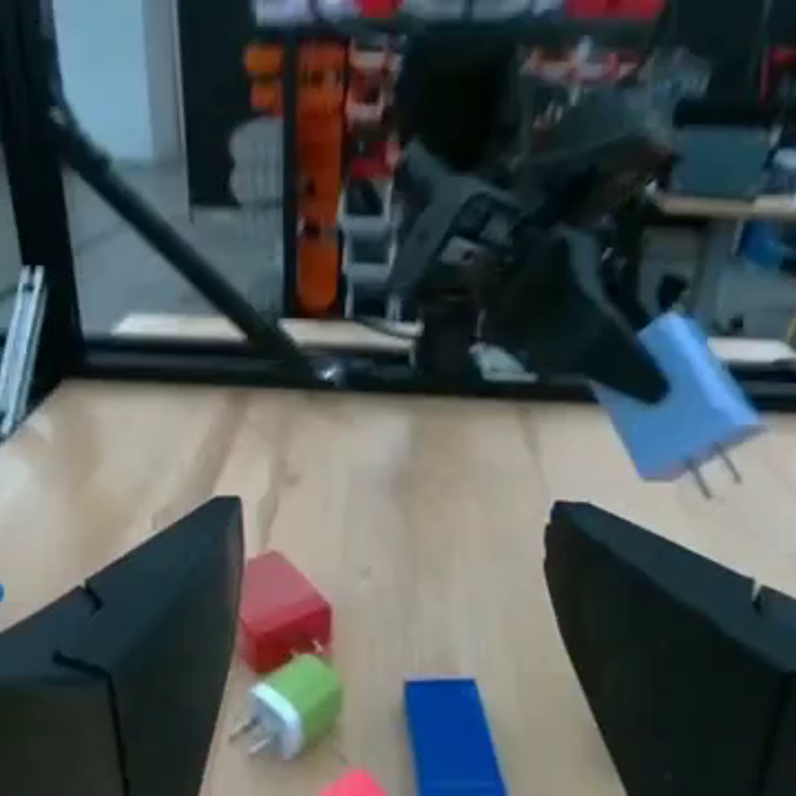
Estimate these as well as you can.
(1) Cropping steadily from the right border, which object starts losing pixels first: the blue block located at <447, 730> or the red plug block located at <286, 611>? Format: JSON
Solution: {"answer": "the blue block"}
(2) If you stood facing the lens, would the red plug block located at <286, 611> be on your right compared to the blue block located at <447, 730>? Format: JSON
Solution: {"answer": "yes"}
